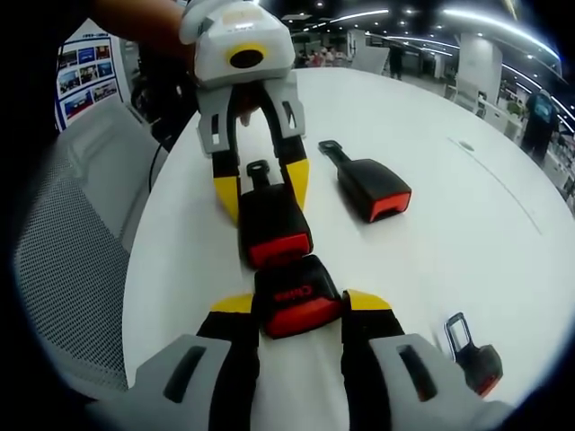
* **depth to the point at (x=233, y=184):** 16.1 cm
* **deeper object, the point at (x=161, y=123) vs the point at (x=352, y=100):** The point at (x=161, y=123)
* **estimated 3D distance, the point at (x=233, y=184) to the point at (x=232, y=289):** 8.9 cm
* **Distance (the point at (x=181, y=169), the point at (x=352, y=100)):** 47.5 cm
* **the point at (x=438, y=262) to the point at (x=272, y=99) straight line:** 21.1 cm
